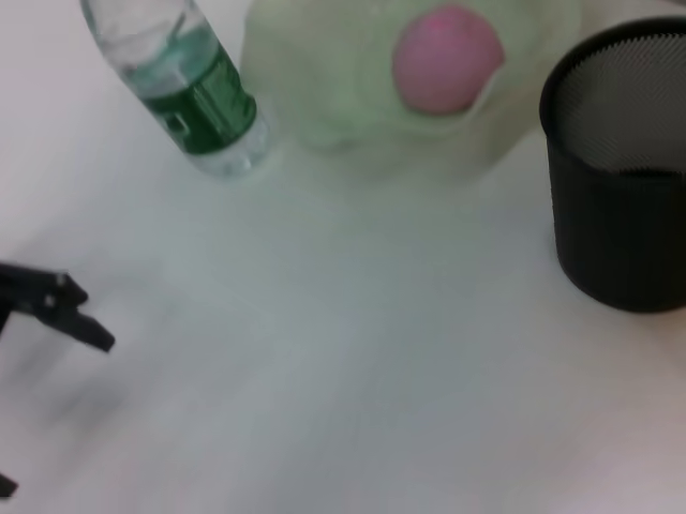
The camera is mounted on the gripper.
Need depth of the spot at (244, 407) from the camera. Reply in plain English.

The depth of the spot at (244, 407) is 13.5 inches.

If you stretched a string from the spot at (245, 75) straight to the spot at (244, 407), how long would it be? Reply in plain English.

The direct distance between the spot at (245, 75) and the spot at (244, 407) works out to 7.9 inches.

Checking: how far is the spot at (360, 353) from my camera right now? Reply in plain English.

Measured from the camera, the spot at (360, 353) is 13.3 inches away.

